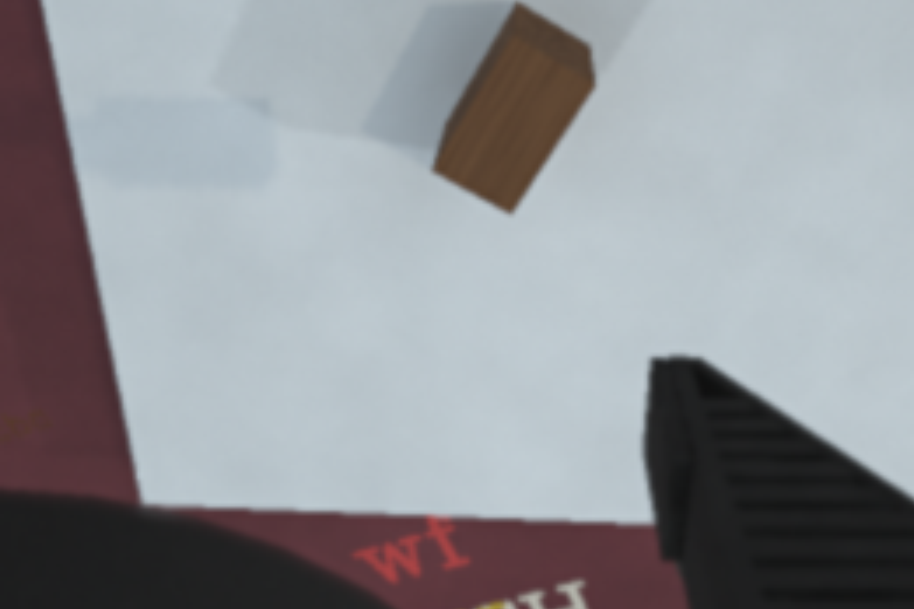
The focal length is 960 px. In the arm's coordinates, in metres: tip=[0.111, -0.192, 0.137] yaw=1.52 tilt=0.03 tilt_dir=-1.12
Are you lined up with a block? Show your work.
Block: at (516, 110)
Going straight down, the gripper lands at: (407, 95)
Error right in the image ≈ 0.025 m
Error up in the image ≈ 0.007 m
Image right, in the arm's axes = (cos(yaw), sin(yaw)) = (cos(1.52), sin(1.52)) = (0.051, 0.999)
Image up, in the arm's axes = (-sin(yaw), cos(yaw)) = (-0.999, 0.051)
Move = error right · image right + error up · image up = 0.025 · (0.051, 0.999) + 0.007 · (-0.999, 0.051) = (-0.006, 0.025) m
Goal = tip + move = (0.111, -0.192) + (-0.006, 0.025) = (0.105, -0.167) m
Length of the move = √((-0.006)² + 0.025²) = 0.026 m
Lined up (within 0.02 m)? 0.026 ≥ 0.02, so no
